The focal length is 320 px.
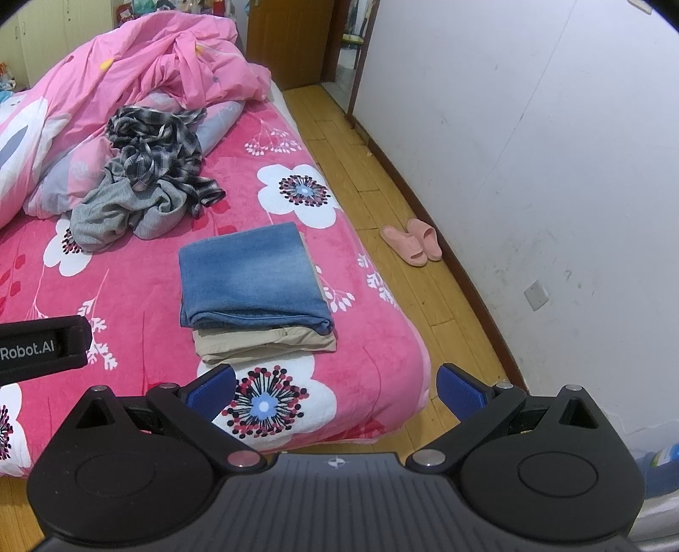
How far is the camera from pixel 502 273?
1.011 meters

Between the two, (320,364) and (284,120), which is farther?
(284,120)

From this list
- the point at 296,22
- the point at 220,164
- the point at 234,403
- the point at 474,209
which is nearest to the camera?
the point at 234,403

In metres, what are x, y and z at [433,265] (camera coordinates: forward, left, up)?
(1.269, -0.384, 0.118)

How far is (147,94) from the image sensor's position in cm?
64.5

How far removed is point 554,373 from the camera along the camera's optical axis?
84.4cm

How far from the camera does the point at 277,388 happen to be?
18.40 inches

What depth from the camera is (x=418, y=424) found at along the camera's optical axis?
92.4cm

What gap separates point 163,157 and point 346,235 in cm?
43.7

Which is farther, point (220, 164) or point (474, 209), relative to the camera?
point (474, 209)

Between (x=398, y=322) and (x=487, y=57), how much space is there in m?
0.946

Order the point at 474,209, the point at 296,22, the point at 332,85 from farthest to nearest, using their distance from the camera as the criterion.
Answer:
the point at 332,85, the point at 296,22, the point at 474,209

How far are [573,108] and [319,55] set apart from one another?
1930 mm

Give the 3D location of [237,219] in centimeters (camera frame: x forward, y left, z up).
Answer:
(64.4, 22.2, 15.9)

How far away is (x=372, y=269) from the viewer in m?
0.635

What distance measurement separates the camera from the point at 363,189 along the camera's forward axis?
4.765 feet

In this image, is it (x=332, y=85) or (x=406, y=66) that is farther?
(x=332, y=85)

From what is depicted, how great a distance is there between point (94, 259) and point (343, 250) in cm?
54.7

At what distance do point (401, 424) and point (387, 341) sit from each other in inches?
7.03

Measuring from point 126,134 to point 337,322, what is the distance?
2.155 feet

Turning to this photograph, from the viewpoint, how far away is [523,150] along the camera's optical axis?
2.562ft

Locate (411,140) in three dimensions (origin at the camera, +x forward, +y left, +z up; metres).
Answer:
(1.300, -0.323, 0.699)

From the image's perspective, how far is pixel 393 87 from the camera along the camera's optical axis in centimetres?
128.8
